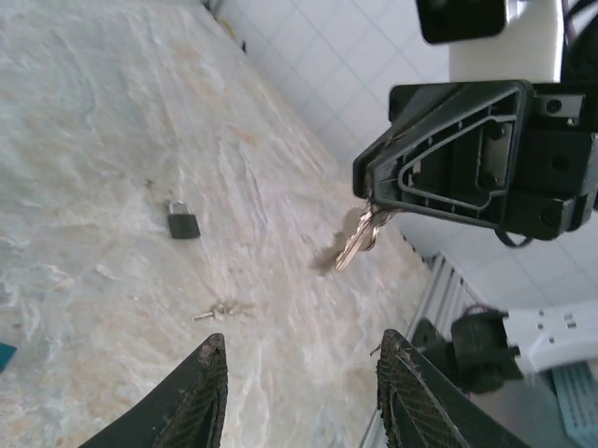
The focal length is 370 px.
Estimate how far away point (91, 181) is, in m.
0.386
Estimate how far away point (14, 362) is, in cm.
27.1
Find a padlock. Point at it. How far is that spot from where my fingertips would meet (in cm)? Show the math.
Where the fingertips would meet: pixel (303, 351), depth ~ 9.6 cm
Padlock: pixel (183, 226), depth ~ 41.4 cm
Forward = object depth - fingertip depth = 41.4 - 9.6 = 31.8 cm
Right of the fingertips ~ -13.1 cm
Down from the fingertips ~ -3.2 cm
Straight-line distance = sqrt(forward**2 + right**2 + down**2) = sqrt(31.8**2 + (-13.1)**2 + (-3.2)**2) = 34.5 cm
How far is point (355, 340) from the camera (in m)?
0.498
